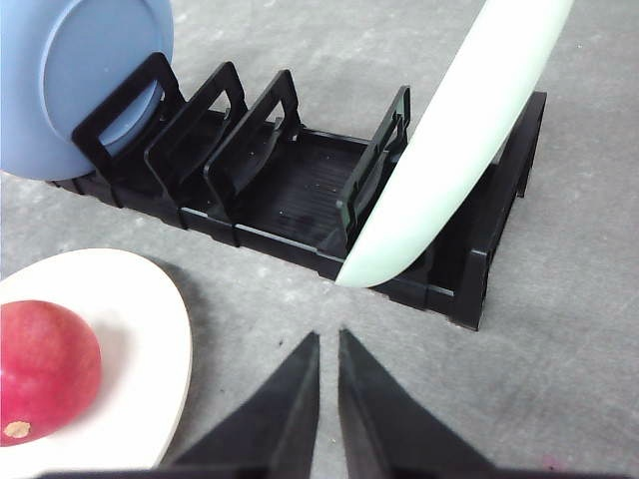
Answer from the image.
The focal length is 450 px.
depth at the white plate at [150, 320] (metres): 0.309
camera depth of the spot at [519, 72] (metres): 0.144
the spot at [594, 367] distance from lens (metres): 0.240
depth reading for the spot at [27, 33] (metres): 0.258
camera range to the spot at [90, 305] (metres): 0.331
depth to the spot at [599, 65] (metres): 0.370
